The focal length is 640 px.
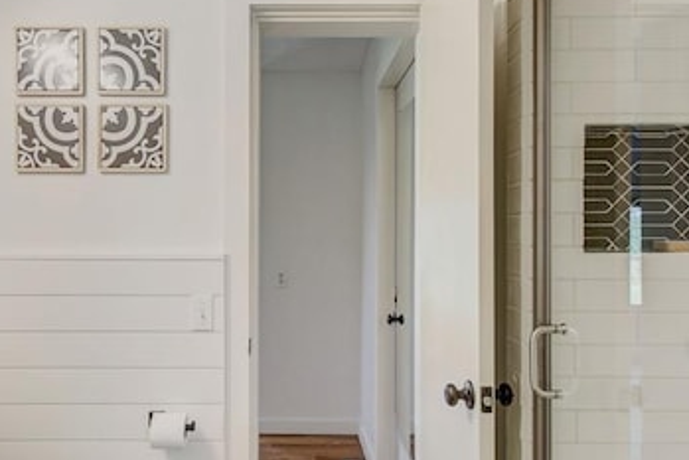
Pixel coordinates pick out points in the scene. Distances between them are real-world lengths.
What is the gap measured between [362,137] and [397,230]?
961 millimetres

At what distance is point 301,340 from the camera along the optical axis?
3.91 m

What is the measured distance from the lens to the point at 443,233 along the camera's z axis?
5.72ft

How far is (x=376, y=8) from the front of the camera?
203 centimetres

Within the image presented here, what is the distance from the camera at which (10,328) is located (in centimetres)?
192

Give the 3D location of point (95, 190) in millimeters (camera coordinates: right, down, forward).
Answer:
(-784, -123, 1951)

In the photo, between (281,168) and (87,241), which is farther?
(281,168)

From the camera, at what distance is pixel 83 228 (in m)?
1.95

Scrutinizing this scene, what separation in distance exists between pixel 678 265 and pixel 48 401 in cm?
177

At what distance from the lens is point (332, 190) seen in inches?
154

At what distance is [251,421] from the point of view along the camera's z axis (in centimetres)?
202

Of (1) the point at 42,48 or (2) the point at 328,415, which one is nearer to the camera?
(1) the point at 42,48

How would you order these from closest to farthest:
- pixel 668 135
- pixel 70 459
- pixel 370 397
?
pixel 668 135 < pixel 70 459 < pixel 370 397

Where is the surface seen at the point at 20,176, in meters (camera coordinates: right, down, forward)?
(-1.02, -0.17, 1.94)

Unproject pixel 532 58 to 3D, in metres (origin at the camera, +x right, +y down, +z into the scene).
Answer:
(0.44, -0.41, 1.55)

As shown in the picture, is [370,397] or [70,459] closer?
[70,459]

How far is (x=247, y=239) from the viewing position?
1.99 metres

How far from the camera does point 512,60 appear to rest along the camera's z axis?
1.66 metres

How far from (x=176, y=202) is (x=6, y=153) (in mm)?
555

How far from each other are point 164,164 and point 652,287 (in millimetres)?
1374

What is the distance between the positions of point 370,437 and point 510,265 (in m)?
2.09

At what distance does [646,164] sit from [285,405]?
293 cm

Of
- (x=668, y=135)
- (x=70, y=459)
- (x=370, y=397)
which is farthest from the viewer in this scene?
(x=370, y=397)
